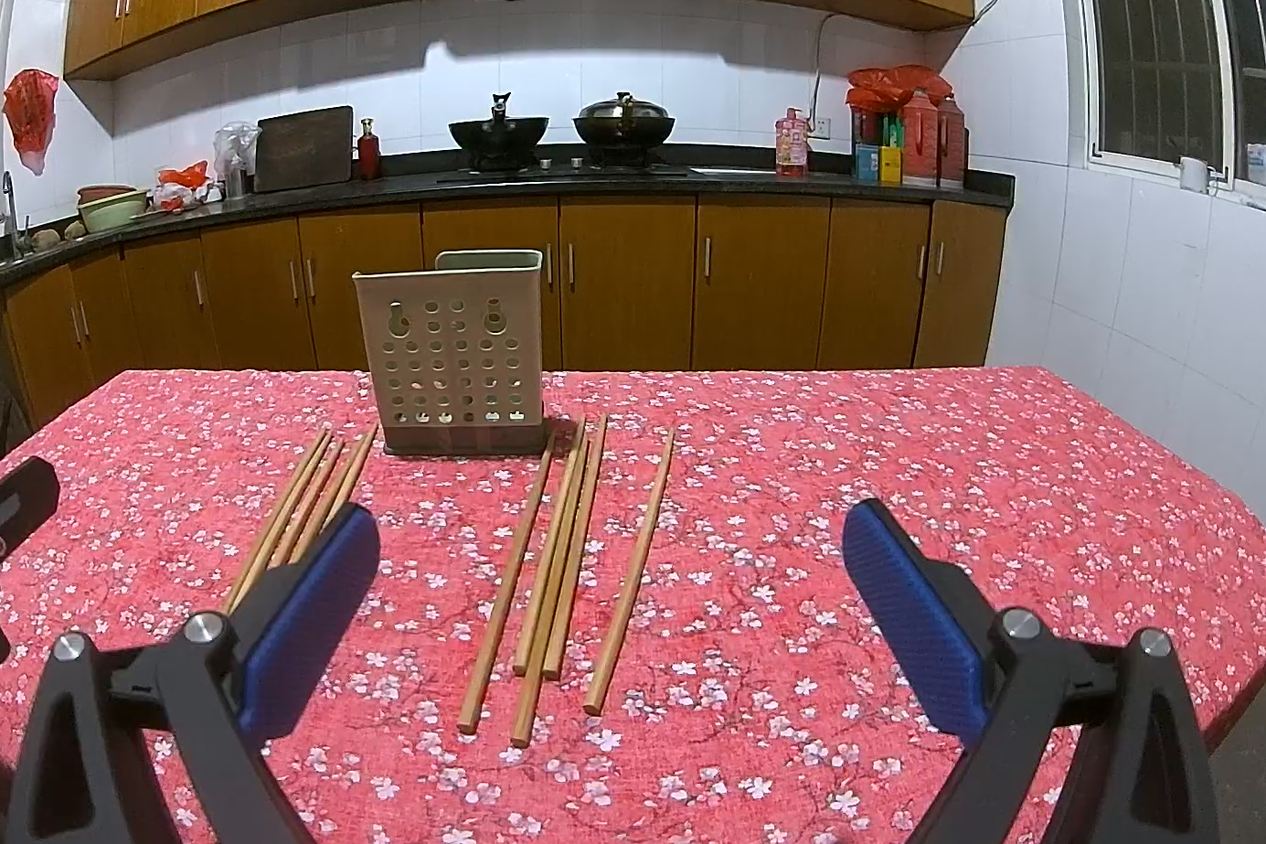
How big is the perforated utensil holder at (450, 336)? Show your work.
True size ≈ 15.7 cm
Edge pixels: (447, 252), (448, 456)
Apparent size = √((448 − 447)² + (456 − 252)²) = 204 px
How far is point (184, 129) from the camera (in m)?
1.717
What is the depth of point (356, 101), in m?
1.802
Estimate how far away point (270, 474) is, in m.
0.371
